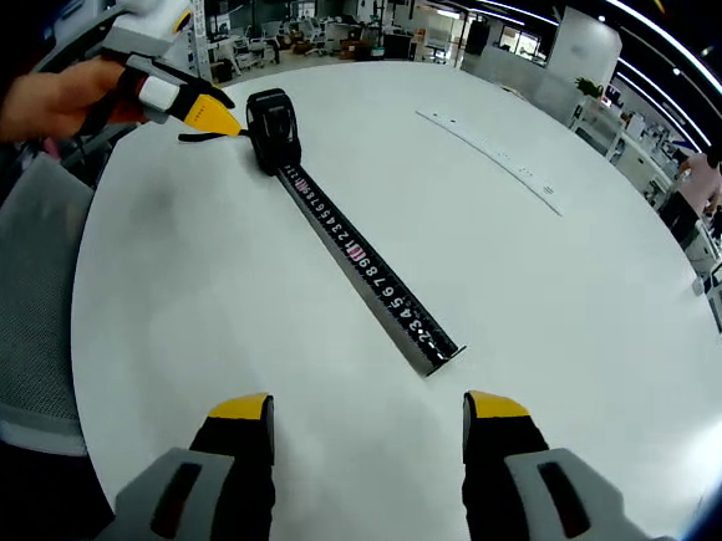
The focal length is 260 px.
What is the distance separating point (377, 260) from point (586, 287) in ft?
0.778

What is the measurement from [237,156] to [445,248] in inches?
10.81

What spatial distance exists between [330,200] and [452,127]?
0.295 m

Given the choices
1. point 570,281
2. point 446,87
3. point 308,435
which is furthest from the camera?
point 446,87

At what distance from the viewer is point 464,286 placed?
0.660ft

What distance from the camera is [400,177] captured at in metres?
0.275

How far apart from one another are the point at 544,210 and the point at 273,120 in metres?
0.335

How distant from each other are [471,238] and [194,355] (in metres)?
0.252

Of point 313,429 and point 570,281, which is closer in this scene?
point 313,429

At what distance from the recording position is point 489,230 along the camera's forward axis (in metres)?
0.240

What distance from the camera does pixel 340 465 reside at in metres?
0.125

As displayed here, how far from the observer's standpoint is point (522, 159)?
1.133ft

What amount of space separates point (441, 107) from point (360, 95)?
161 millimetres

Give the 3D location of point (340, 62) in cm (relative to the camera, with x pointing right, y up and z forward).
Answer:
(-36.4, 332.6, 324.9)

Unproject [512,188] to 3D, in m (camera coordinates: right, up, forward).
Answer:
(0.195, 0.108, 0.291)

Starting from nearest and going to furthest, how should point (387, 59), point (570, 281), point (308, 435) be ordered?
1. point (308, 435)
2. point (570, 281)
3. point (387, 59)

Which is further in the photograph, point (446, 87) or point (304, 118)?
point (446, 87)

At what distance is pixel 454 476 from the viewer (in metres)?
0.121

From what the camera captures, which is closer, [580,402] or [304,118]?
[580,402]

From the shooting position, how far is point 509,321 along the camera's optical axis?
185 mm

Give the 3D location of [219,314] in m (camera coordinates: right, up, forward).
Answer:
(-0.105, -0.032, 0.174)

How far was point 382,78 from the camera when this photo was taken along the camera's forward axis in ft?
1.718

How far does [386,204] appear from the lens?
0.812 feet
